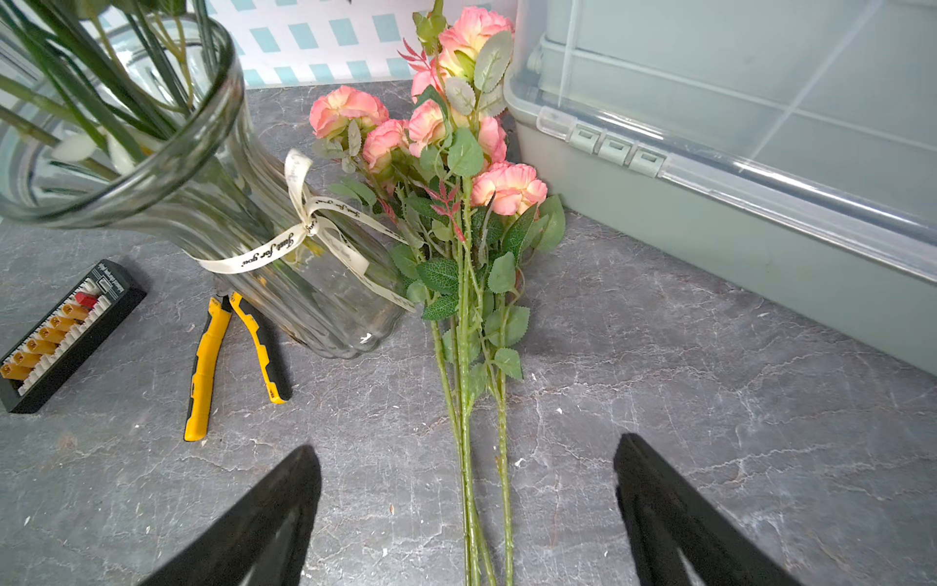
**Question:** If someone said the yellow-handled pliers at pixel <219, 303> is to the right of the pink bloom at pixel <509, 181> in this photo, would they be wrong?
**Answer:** yes

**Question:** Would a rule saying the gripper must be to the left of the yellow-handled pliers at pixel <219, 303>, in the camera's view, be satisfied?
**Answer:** no

